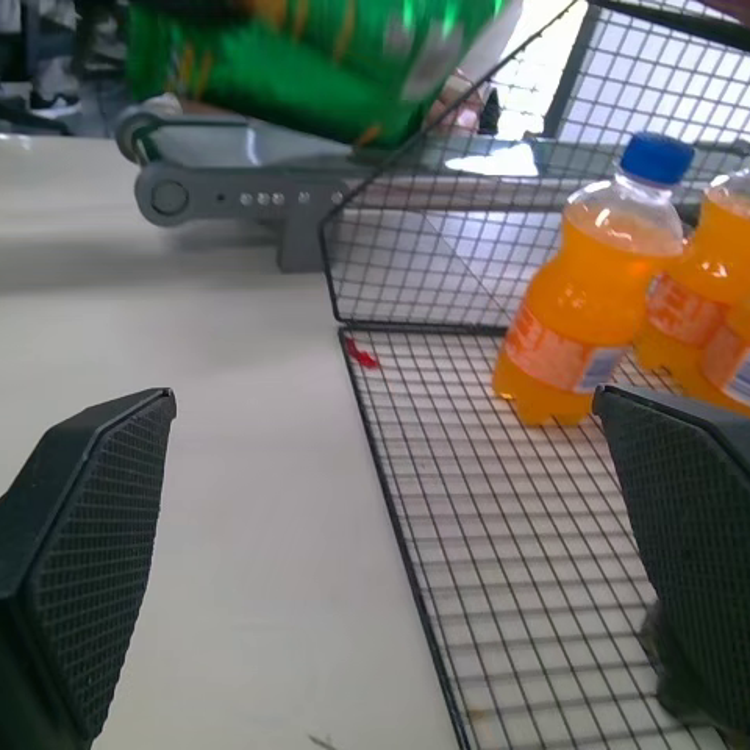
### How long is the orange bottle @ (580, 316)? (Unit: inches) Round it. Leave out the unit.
6

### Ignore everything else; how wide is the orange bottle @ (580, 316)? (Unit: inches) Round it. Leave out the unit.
2

